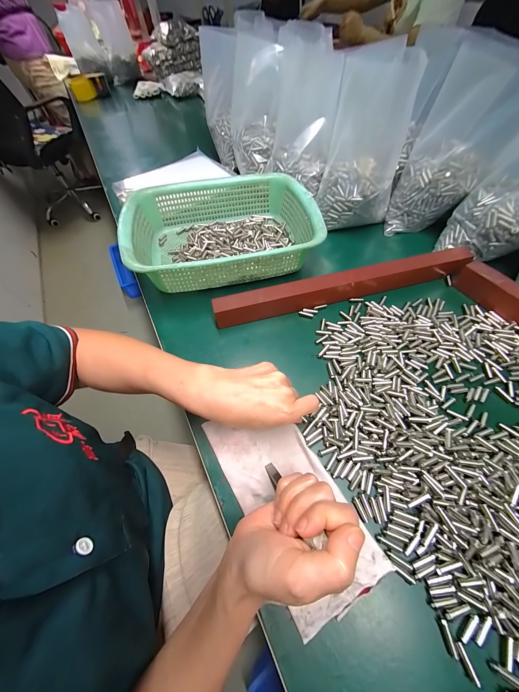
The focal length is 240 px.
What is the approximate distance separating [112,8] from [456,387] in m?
1.784

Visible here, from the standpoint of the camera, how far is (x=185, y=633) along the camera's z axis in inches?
7.48

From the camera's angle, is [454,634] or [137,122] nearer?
[454,634]

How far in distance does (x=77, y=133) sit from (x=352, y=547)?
2580 millimetres

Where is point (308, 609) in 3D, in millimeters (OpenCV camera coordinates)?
(39, 210, 192)

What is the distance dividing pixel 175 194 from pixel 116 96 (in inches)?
48.84

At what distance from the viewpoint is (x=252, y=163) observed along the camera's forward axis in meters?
0.534

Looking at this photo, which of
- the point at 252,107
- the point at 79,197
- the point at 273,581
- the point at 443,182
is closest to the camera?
the point at 273,581

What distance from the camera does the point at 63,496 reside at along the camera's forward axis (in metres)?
0.158

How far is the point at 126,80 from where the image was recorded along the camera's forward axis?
1.073 metres

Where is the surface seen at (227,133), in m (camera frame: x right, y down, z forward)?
(-0.079, -0.517, 0.587)

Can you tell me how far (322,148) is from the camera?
458 mm

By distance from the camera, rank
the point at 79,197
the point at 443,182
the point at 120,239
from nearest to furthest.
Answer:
the point at 120,239
the point at 443,182
the point at 79,197

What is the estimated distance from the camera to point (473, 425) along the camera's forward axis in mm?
261

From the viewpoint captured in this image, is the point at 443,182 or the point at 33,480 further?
the point at 443,182

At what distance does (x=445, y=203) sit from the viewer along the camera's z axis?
399mm

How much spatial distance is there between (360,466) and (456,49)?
1.823 feet

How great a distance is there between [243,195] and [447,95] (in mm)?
330

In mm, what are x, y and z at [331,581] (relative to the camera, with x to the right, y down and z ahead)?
(40, 130, 133)

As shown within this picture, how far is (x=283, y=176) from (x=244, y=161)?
177mm

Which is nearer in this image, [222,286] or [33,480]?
[33,480]

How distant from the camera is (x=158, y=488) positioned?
1.171 feet

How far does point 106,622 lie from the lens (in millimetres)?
147
